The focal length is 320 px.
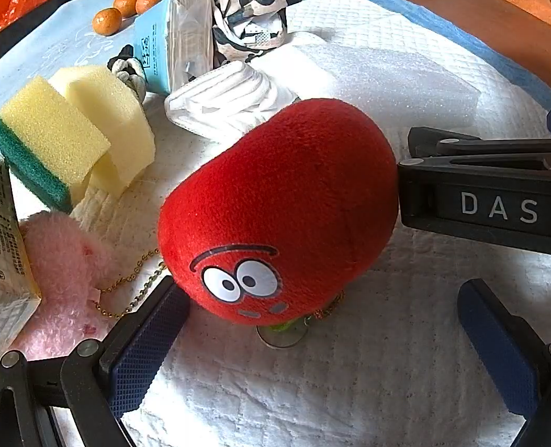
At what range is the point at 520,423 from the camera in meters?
0.075

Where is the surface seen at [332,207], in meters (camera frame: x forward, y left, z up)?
(0.069, -0.012, 0.003)

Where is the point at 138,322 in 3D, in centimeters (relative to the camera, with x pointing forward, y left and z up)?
(8.7, 4.2, -3.0)

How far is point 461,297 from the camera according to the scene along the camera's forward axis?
0.099 meters

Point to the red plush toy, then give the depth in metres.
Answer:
[281, 209], 0.069 metres

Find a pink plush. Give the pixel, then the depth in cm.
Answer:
(58, 266), 9.4 cm

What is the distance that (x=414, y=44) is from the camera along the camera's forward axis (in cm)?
19.4

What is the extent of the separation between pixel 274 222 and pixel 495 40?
0.280 m

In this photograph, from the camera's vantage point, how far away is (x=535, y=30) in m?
0.212

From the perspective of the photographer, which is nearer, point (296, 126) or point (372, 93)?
point (296, 126)

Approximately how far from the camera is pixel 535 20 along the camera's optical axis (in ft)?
0.736

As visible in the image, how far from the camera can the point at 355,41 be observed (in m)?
0.199

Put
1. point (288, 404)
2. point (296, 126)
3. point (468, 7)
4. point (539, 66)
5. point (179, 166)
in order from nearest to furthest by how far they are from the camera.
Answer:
1. point (296, 126)
2. point (288, 404)
3. point (179, 166)
4. point (539, 66)
5. point (468, 7)

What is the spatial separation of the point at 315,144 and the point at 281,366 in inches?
2.92

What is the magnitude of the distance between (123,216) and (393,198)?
0.396ft

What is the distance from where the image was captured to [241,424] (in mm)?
93

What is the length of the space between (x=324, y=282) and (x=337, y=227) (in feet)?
0.048

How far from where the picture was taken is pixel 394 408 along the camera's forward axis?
9.0cm

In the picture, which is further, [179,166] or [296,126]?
[179,166]
